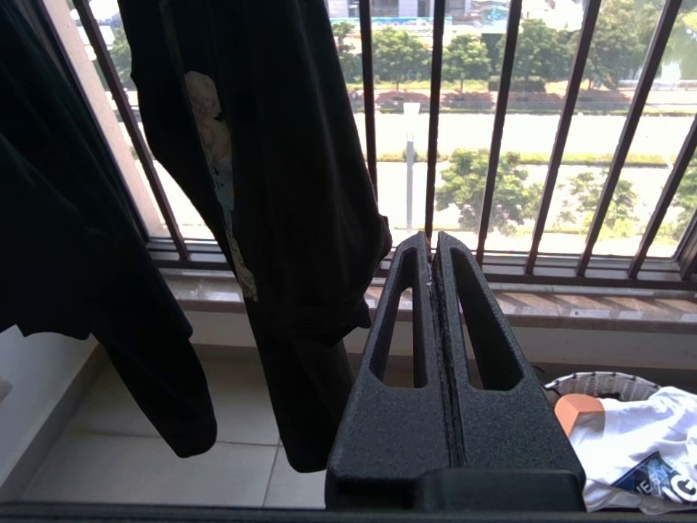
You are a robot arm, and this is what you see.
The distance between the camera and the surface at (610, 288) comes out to 116 cm.
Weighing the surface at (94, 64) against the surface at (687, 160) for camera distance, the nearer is the surface at (687, 160).
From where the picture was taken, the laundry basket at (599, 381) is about 88 cm away.
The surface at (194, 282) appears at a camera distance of 134 cm.
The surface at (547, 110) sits 92 cm from the camera.
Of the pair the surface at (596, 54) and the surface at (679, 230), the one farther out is the surface at (679, 230).
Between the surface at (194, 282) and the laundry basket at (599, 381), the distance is 104 cm.
